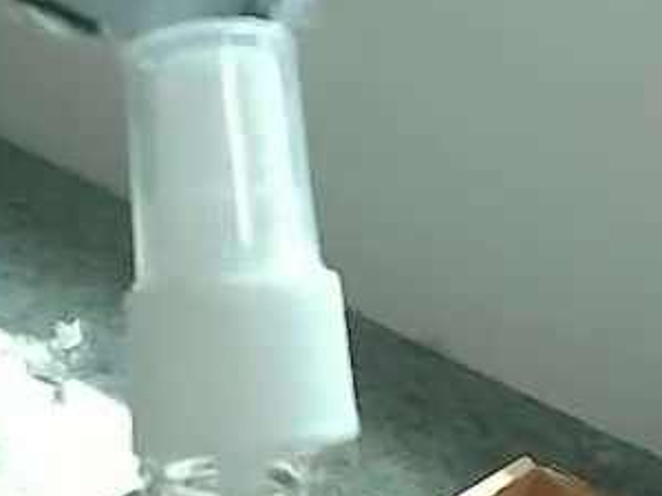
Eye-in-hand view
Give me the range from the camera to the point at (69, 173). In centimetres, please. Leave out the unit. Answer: 58.4
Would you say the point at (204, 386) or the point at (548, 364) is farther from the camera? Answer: point at (548, 364)
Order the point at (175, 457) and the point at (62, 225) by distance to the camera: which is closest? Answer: point at (175, 457)
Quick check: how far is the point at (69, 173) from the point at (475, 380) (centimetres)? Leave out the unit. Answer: 27.0
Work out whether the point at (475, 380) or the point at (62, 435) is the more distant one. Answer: point at (475, 380)
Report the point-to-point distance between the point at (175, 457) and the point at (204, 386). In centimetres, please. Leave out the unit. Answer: 0.8
